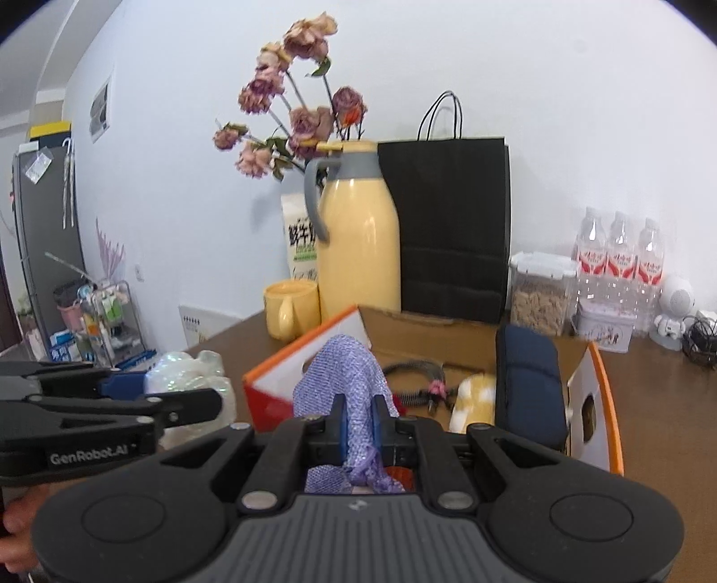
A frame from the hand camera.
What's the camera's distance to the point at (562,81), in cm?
Approximately 41.6 cm.
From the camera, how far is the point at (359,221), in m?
0.480 m or so.
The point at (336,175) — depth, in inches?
18.7 in.
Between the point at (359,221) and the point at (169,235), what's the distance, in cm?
Roughly 104.5 cm.
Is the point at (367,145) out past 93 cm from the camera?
No.
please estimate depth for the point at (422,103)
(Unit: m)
Somewhere near 0.574 m.
